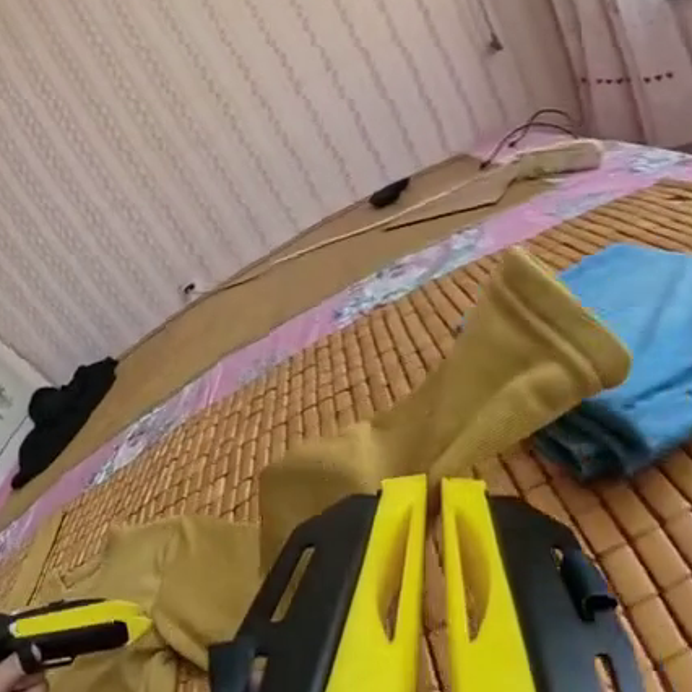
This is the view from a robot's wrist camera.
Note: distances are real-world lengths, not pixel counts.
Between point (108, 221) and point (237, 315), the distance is 0.953 meters.
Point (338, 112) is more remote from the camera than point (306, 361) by 0.925 meters.
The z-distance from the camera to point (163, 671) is 0.349 meters.
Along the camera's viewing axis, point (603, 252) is 0.508 meters out.
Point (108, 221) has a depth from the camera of 1.779 meters.
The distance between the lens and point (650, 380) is 0.285 meters.
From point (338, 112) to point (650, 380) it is 1.693 meters.
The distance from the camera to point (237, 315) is 1.277 meters.
